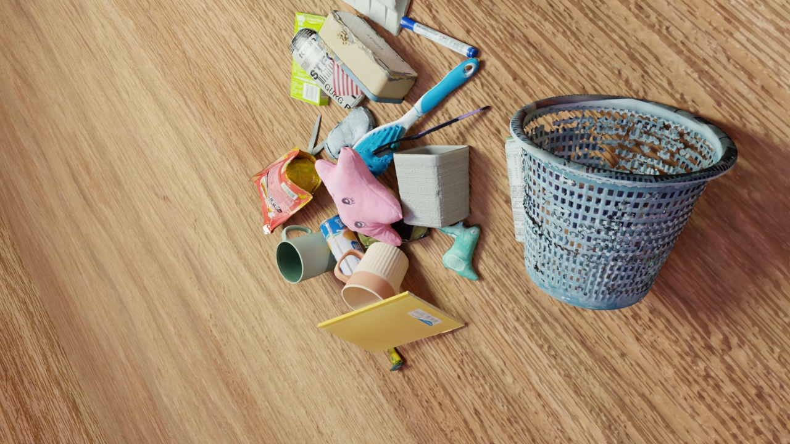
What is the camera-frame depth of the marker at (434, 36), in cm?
85.3
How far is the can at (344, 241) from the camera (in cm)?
106.2
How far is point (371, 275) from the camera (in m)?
0.925
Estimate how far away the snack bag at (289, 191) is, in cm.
113.8
